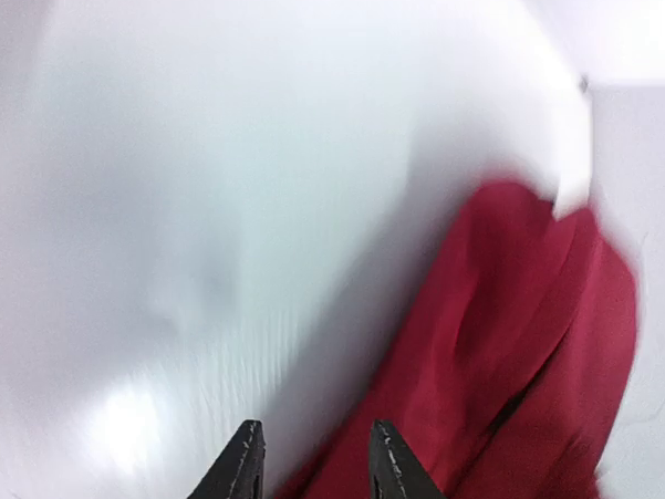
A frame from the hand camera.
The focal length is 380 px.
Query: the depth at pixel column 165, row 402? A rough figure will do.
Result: Around 0.12 m.
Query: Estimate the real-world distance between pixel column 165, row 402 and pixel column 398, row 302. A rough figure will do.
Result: roughly 0.13 m
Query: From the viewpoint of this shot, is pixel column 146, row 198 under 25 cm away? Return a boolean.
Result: true
